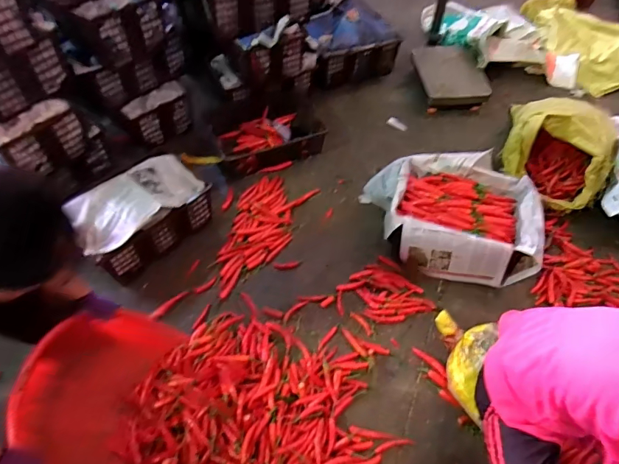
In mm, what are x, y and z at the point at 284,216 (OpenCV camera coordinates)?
(-95, -57, 1609)

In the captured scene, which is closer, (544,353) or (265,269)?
(544,353)

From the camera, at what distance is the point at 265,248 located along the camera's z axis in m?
1.515

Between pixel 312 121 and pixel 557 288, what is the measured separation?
46.26 inches

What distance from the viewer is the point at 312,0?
6.639 feet

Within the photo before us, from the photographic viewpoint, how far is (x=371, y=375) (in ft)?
4.164

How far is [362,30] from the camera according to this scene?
1.941 meters

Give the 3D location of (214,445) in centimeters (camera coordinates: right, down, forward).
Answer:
(-24.6, 55.8, 111.8)

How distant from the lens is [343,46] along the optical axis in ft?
6.254

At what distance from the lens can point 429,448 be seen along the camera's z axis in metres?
1.146

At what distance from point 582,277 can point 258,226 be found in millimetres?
1168

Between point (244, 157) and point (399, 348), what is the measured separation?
3.073 ft

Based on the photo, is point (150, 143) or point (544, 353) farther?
point (150, 143)

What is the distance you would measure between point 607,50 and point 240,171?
6.437 feet

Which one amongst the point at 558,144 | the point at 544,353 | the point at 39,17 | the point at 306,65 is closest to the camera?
the point at 544,353

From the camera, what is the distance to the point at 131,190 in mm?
1348

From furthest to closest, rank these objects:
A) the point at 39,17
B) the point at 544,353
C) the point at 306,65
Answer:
the point at 306,65 → the point at 39,17 → the point at 544,353

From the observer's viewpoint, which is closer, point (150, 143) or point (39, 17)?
point (39, 17)

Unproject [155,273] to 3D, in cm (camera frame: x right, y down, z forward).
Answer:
(-52.9, 14.4, 148.8)

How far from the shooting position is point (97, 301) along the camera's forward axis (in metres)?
1.110

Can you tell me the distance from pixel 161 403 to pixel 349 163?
1142 mm

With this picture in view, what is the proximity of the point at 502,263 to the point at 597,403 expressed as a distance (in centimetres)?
59.7

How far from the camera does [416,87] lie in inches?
81.20
